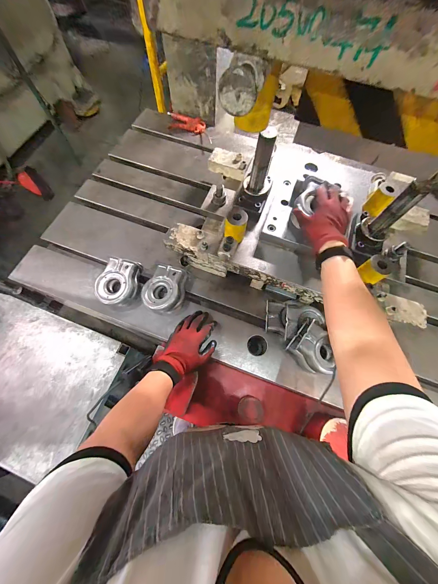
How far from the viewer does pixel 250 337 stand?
1.939 feet

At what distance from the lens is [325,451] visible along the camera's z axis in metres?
0.243

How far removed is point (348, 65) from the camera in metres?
0.188

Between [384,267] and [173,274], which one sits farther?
[173,274]

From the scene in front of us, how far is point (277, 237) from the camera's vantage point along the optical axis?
0.556 meters

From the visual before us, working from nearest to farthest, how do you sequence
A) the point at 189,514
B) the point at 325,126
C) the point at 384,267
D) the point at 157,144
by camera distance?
1. the point at 189,514
2. the point at 325,126
3. the point at 384,267
4. the point at 157,144

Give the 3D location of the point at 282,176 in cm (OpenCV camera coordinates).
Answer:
(23.2, -42.4, 82.7)

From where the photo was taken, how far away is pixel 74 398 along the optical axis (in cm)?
83.8

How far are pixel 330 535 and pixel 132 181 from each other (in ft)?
2.938

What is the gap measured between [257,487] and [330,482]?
68 millimetres

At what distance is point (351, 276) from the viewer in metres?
0.379

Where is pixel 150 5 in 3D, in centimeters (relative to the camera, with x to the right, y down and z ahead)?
(-6.1, -25.6, 20.2)

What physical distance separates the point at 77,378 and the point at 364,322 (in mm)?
969

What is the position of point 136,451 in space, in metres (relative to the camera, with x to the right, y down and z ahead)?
(-0.112, 0.217, 0.305)

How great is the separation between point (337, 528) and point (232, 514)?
8.5 cm

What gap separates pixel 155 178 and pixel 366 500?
2.859ft

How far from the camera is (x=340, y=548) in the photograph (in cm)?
16.2

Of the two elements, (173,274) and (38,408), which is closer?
(173,274)

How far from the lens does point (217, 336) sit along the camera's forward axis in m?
0.587

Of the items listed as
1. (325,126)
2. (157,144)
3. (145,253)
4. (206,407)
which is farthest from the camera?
(157,144)

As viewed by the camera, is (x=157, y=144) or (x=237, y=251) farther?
(x=157, y=144)

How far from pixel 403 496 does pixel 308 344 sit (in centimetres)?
36.1

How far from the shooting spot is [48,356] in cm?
91.2
